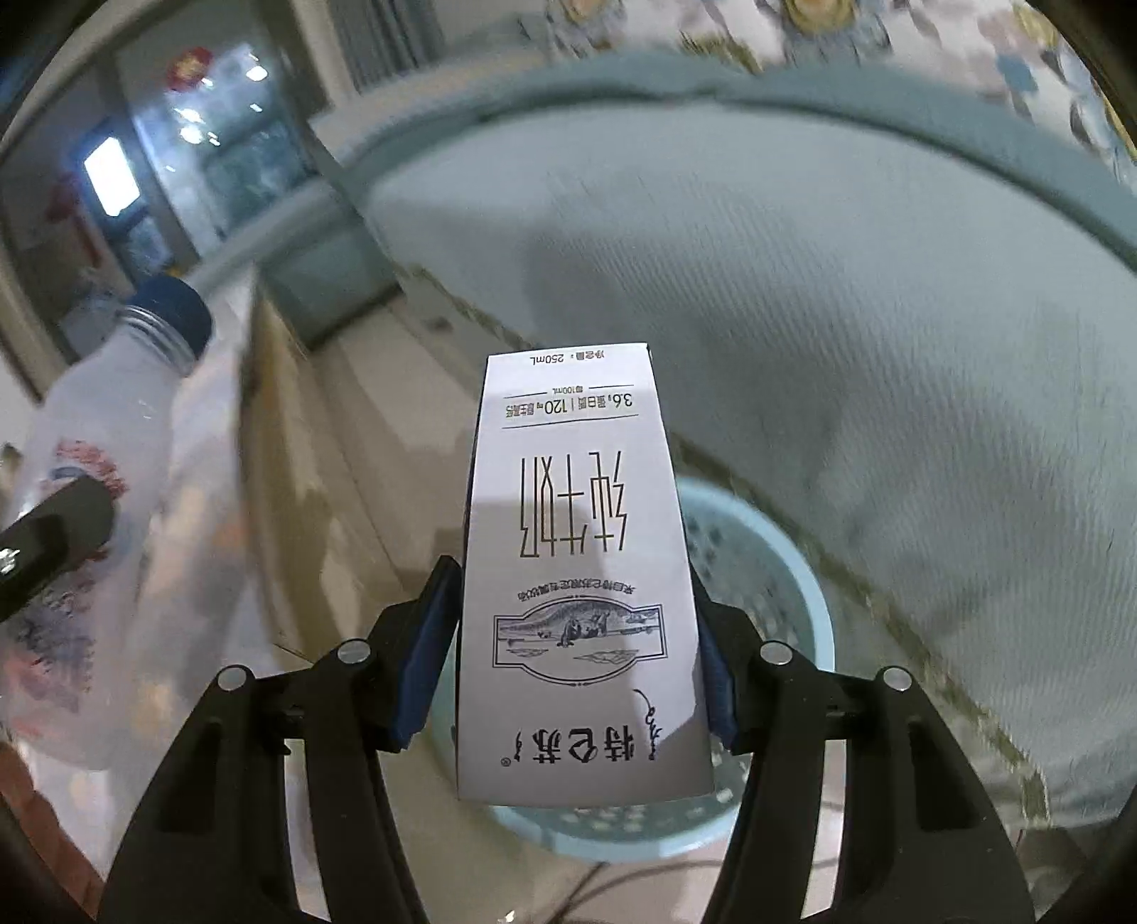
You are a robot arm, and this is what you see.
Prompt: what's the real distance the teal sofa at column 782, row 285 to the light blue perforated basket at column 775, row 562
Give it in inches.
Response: Roughly 7.5 inches.

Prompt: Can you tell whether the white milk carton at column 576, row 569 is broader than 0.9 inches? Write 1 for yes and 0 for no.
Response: 1

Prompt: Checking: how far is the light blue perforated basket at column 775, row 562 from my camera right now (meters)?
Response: The light blue perforated basket at column 775, row 562 sits about 0.286 meters away.

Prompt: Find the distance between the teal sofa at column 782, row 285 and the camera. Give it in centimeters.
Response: 20.8 centimeters or so.

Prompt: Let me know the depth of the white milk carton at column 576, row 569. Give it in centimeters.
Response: Roughly 9.8 centimeters.

